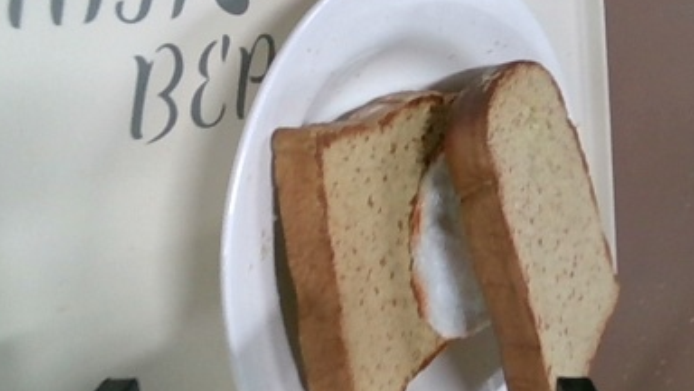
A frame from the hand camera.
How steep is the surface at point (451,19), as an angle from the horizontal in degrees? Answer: roughly 36°
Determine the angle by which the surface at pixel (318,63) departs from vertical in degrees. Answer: roughly 59°
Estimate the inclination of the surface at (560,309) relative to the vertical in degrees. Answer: roughly 80°
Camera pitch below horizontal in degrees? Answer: roughly 45°
